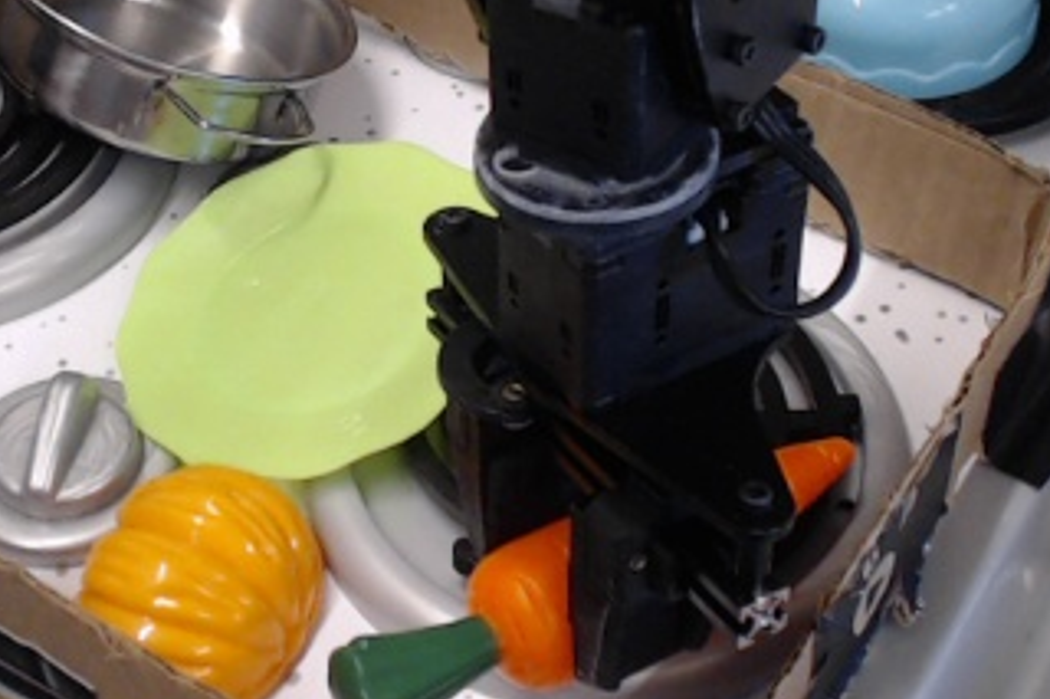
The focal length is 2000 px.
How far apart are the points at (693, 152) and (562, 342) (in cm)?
4.0
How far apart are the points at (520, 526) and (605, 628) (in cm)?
5.0
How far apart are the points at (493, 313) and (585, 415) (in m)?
0.031
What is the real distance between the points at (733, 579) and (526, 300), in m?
0.058
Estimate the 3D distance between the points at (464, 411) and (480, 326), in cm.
1.7
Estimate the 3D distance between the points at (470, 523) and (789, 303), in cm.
8.4
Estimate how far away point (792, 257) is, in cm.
34.5
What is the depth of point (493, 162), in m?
0.323
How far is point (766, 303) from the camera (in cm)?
34.9
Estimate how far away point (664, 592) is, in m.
0.351
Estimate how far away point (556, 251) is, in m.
0.327
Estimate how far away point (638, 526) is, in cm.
34.0
